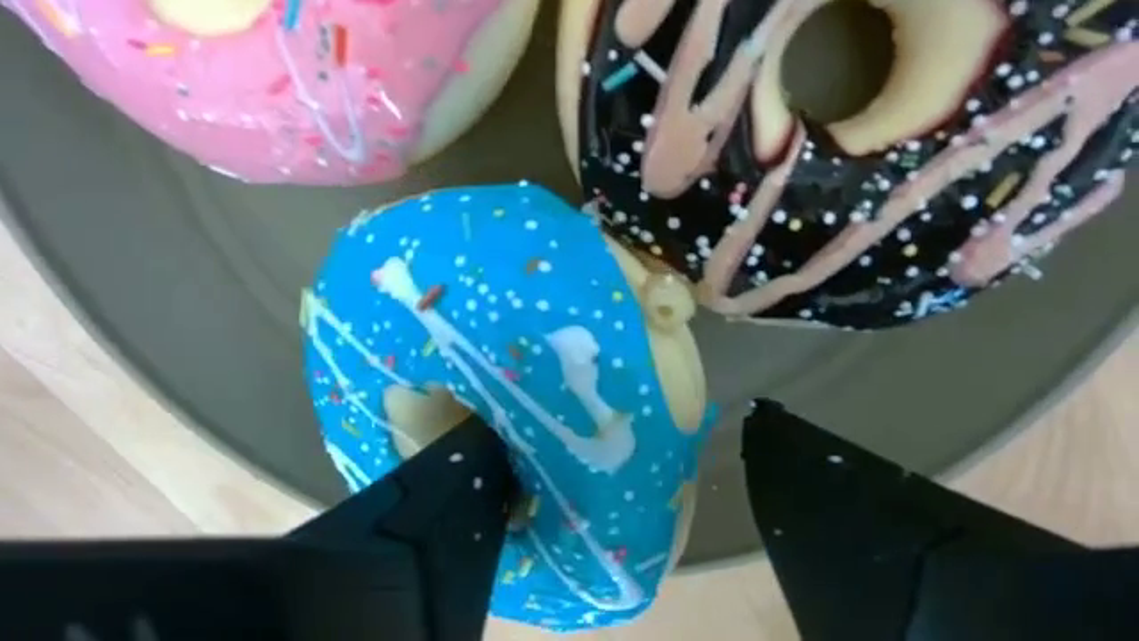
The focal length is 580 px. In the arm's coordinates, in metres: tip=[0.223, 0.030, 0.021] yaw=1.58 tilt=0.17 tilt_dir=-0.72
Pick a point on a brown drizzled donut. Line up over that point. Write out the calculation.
Brown drizzled donut: at (837, 161)
Going straight down, the gripper lands at: (628, 419)
Offset right in the picture ≈ 0.029 m
Offset up in the picture ≈ 0.049 m
Picture right, in the arm's axes = (cos(yaw), sin(yaw)) = (cos(1.58), sin(1.58)) = (-0.009, 1.000)
Picture up, in the arm's axes = (-sin(yaw), cos(yaw)) = (-1.000, -0.009)
Move = offset right × picture right + offset up × picture up = 0.029 × (-0.009, 1.000) + 0.049 × (-1.000, -0.009) = (-0.049, 0.029) m
New position = tip + move = (0.223, 0.030) + (-0.049, 0.029) = (0.174, 0.059) m
Distance to move = √((-0.049)² + 0.029²) = 0.057 m
Already lined up (within 0.02 m)? 0.057 ≥ 0.02, so no
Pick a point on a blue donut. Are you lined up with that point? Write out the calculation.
Blue donut: at (500, 385)
Going straight down, the gripper lands at: (628, 419)
Offset right in the picture ≈ -0.020 m
Offset up in the picture ≈ 0.017 m
Picture right, in the arm's axes = (cos(yaw), sin(yaw)) = (cos(1.58), sin(1.58)) = (-0.009, 1.000)
Picture up, in the arm's axes = (-sin(yaw), cos(yaw)) = (-1.000, -0.009)
Move = offset right × picture right + offset up × picture up = -0.020 × (-0.009, 1.000) + 0.017 × (-1.000, -0.009) = (-0.017, -0.020) m
New position = tip + move = (0.223, 0.030) + (-0.017, -0.020) = (0.206, 0.010) m
Distance to move = √((-0.017)² + (-0.020)²) = 0.026 m
Lined up (within 0.02 m)? 0.026 ≥ 0.02, so no
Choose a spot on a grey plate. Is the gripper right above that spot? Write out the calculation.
Grey plate: at (159, 357)
Going straight down, the gripper lands at: (628, 419)
Offset right in the picture ≈ -0.101 m
Offset up in the picture ≈ 0.003 m
Picture right, in the arm's axes = (cos(yaw), sin(yaw)) = (cos(1.58), sin(1.58)) = (-0.009, 1.000)
Picture up, in the arm's axes = (-sin(yaw), cos(yaw)) = (-1.000, -0.009)
Move = offset right × picture right + offset up × picture up = -0.101 × (-0.009, 1.000) + 0.003 × (-1.000, -0.009) = (-0.002, -0.101) m
New position = tip + move = (0.223, 0.030) + (-0.002, -0.101) = (0.221, -0.071) m
Distance to move = √((-0.002)² + (-0.101)²) = 0.101 m
Lined up (within 0.02 m)? 0.101 ≥ 0.02, so no
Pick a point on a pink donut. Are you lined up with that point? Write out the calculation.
Pink donut: at (285, 72)
Going straight down, the gripper lands at: (628, 419)
Offset right in the picture ≈ -0.050 m
Offset up in the picture ≈ 0.060 m
Picture right, in the arm's axes = (cos(yaw), sin(yaw)) = (cos(1.58), sin(1.58)) = (-0.009, 1.000)
Picture up, in the arm's axes = (-sin(yaw), cos(yaw)) = (-1.000, -0.009)
Move = offset right × picture right + offset up × picture up = -0.050 × (-0.009, 1.000) + 0.060 × (-1.000, -0.009) = (-0.060, -0.051) m
New position = tip + move = (0.223, 0.030) + (-0.060, -0.051) = (0.163, -0.021) m
Distance to move = √((-0.060)² + (-0.051)²) = 0.079 m
Lined up (within 0.02 m)? 0.079 ≥ 0.02, so no
